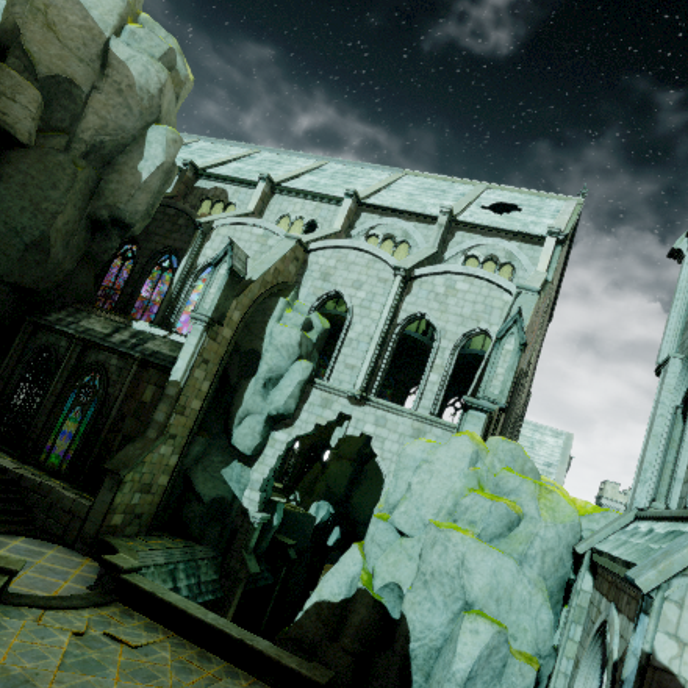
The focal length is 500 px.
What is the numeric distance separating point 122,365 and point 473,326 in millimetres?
15390

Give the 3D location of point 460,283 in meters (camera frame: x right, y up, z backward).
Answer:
(5.49, 2.77, -23.06)

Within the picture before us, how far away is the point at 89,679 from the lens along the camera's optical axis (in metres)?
10.9

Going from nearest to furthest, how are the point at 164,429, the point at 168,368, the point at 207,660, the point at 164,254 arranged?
the point at 207,660 → the point at 164,429 → the point at 168,368 → the point at 164,254

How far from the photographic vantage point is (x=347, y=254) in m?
25.5

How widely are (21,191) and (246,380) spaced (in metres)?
12.4

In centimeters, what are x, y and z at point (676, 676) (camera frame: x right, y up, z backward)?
(400, -400, -545)

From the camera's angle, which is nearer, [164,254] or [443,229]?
[443,229]

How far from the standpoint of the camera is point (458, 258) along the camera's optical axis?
27229mm

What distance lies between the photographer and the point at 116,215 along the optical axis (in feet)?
84.0

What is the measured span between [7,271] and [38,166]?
15.6 feet

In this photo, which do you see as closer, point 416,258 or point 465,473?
point 465,473

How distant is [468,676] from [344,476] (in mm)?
24469

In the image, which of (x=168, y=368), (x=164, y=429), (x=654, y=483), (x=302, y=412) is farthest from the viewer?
(x=302, y=412)

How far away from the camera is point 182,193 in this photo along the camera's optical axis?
113 ft

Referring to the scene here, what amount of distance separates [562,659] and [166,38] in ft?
109

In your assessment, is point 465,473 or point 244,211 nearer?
point 465,473

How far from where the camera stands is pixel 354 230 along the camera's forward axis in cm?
2994

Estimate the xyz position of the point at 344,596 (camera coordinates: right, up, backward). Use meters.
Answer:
(0.06, -7.68, -14.84)

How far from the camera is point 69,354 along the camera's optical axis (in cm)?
2334

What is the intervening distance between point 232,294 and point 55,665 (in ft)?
46.1

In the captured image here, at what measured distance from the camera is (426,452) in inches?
626

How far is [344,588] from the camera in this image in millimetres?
14901
